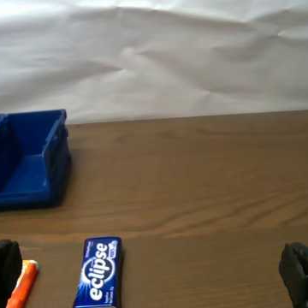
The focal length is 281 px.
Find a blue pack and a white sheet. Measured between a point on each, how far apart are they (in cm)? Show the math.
Blue pack: pixel (97, 273), depth ≈ 26.2 cm
White sheet: pixel (163, 51), depth ≈ 53.1 cm
Offset across the image ≈ 31.7 cm
Depth offset = 53.1 - 26.2 = 26.9 cm
Straight-line distance = sqrt(offset across the image^2 + depth offset^2) = sqrt(31.7^2 + 26.9^2) = 41.6 cm
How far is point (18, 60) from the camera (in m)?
0.518
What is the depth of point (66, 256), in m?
0.305
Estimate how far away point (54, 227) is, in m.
0.344
